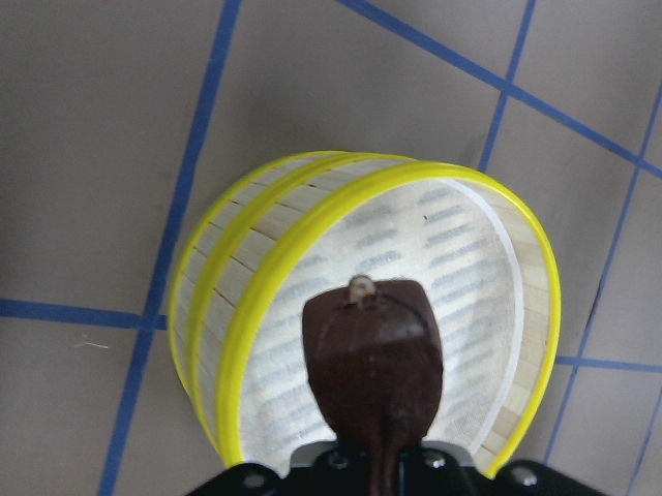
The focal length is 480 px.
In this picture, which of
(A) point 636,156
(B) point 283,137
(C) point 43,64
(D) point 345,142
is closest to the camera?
(C) point 43,64

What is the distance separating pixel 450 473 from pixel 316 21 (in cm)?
29.2

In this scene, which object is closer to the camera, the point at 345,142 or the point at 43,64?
the point at 43,64

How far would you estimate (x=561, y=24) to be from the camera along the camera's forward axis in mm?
432

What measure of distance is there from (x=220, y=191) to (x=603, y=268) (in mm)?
448

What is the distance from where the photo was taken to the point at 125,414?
305mm

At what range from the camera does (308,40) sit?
1.040ft

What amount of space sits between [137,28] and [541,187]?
372 millimetres

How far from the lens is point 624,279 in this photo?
568 mm

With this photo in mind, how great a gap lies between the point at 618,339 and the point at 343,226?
1.617 feet

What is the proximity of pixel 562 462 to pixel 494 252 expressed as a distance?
0.408m

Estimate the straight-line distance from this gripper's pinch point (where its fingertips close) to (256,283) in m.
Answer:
0.079

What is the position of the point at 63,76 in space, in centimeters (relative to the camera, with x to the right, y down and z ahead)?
(-14.5, -9.1, 25.4)

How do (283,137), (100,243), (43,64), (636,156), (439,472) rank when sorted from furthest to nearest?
(636,156) → (283,137) → (100,243) → (43,64) → (439,472)

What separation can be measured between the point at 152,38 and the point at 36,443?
24.7 centimetres

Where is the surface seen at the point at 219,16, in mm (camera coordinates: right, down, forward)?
(-69, -139, 287)

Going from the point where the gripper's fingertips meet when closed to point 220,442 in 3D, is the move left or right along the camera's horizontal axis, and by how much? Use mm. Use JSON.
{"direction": "left", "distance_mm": 63}

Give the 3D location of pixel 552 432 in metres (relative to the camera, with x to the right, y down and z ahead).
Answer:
(0.253, 0.216, 0.556)

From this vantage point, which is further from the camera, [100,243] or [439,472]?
[100,243]

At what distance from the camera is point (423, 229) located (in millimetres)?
285

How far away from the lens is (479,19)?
0.384 metres

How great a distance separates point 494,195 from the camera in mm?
275

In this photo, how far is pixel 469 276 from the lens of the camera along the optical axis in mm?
313

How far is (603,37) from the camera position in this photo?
46.5 cm

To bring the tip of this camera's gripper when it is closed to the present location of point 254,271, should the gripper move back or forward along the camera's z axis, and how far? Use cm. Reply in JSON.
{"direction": "forward", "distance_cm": 5.2}

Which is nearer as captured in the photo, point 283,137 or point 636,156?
point 283,137

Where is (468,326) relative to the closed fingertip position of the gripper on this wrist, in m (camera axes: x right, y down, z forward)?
(0.077, -0.005, 0.162)
